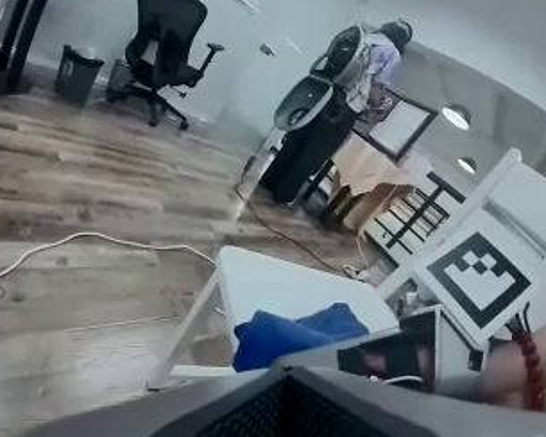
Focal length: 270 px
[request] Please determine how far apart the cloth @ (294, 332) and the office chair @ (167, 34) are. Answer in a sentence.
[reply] The 3D distance between the cloth @ (294, 332) and the office chair @ (167, 34) comes to 6.5 ft.
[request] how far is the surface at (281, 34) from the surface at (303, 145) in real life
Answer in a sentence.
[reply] The vector from the surface at (303, 145) to the surface at (281, 34) has a length of 5.5 ft.
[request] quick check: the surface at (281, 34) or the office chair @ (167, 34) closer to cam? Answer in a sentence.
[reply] Looking at the surface at (281, 34) and the office chair @ (167, 34), the camera sits closer to the office chair @ (167, 34).
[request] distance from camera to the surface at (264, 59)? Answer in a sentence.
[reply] Looking through the camera, the surface at (264, 59) is about 9.2 ft away.
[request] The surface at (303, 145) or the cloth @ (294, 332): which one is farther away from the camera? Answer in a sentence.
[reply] Depth comparison of the surface at (303, 145) and the cloth @ (294, 332): the farther is the surface at (303, 145).
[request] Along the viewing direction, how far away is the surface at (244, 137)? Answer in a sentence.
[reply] The picture puts the surface at (244, 137) at a depth of 10.7 ft.
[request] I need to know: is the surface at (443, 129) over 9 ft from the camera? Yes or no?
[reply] Yes.
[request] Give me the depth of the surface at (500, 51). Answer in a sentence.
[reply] The distance between the lens and the surface at (500, 51) is 6.7 ft.
